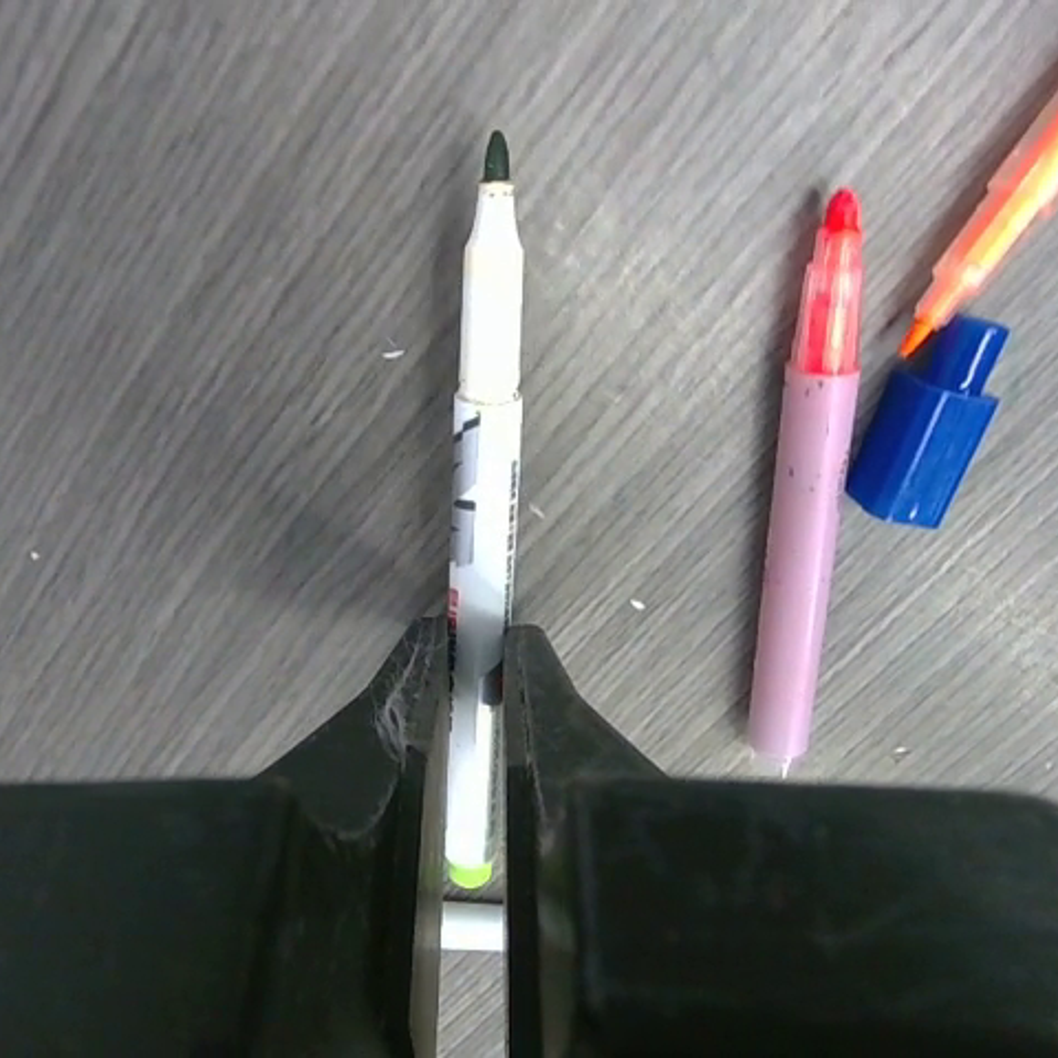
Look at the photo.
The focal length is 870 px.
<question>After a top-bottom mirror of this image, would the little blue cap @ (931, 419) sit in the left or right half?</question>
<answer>Right.</answer>
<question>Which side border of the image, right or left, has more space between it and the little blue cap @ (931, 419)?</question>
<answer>Left.</answer>
